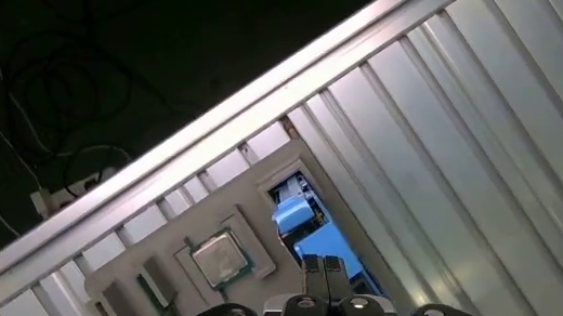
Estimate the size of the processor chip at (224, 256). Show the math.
Actual span ≈ 3.3 cm
Opposite edges: (202, 271), (239, 247)
Apparent span = √((239 − 202)² + (271 − 247)²) = 44 px
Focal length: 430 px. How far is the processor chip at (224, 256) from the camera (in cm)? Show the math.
Distance = focal length × actual span / apparent span = 430 × 3.3 / 44 = 32.2 cm
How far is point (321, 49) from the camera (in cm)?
35.3
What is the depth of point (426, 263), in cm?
35.2
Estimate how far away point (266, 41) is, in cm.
119.1
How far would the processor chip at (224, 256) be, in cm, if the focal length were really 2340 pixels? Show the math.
Distance = focal length × actual span / apparent span = 2340 × 3.3 / 44 = 175.5 cm
